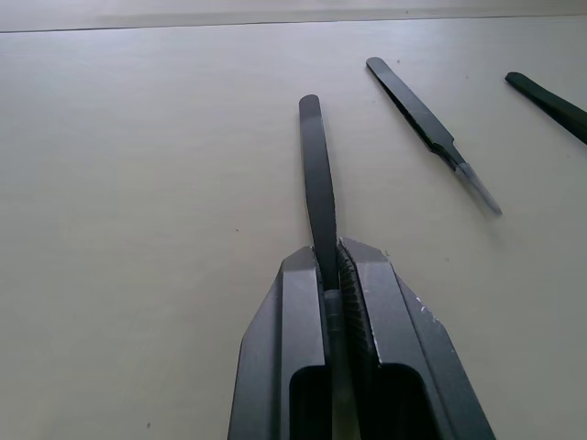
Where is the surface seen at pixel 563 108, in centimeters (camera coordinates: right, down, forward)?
(11.2, -4.5, 14.8)

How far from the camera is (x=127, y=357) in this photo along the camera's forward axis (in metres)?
0.09

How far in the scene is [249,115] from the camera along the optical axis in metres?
0.15

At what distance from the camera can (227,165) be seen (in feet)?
0.43

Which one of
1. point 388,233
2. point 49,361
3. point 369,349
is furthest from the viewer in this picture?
point 388,233

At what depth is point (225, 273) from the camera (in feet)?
0.34

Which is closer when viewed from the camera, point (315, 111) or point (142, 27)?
point (315, 111)

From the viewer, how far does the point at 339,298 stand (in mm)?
89

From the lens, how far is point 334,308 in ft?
0.29

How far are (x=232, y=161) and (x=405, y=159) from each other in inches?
2.51

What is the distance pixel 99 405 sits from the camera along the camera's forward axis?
0.08m

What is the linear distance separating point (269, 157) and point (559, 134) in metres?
0.12

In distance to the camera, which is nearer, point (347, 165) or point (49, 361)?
point (49, 361)

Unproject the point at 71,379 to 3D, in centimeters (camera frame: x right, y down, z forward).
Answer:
(-5.3, 3.9, 8.5)

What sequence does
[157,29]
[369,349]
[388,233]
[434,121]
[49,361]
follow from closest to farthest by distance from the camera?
[369,349], [49,361], [388,233], [434,121], [157,29]

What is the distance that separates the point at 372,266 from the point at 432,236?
0.04m

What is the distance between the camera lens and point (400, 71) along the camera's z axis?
0.568 ft

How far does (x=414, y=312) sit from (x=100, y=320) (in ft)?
0.26

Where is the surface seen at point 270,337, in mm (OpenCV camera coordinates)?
(-4, 22, 65)

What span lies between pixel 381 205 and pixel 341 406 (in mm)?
64

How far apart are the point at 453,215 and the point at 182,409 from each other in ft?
0.31

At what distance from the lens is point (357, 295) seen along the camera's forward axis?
7.2cm
